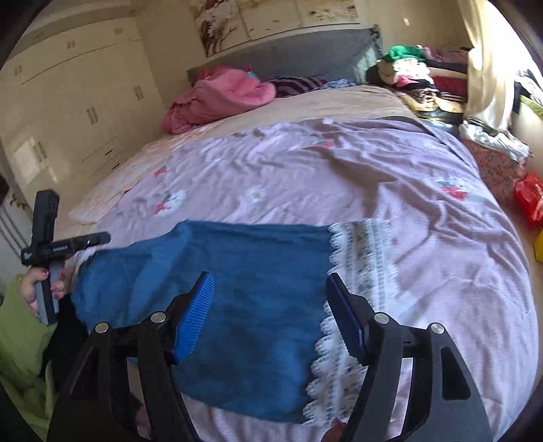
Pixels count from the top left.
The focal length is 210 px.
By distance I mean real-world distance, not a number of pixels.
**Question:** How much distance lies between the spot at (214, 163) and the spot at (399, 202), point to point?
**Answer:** roughly 47.5 cm

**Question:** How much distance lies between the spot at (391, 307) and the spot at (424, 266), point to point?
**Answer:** roughly 6.9 cm

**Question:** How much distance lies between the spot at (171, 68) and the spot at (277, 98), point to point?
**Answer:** roughly 189.4 cm

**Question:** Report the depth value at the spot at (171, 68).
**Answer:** 201.2 cm or so.

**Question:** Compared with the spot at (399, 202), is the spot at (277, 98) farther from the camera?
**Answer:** yes

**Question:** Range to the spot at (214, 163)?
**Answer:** Approximately 55.4 cm.

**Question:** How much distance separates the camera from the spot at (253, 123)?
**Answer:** Roughly 89.1 cm.

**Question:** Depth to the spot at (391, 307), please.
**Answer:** The spot at (391, 307) sits about 15.5 cm away.

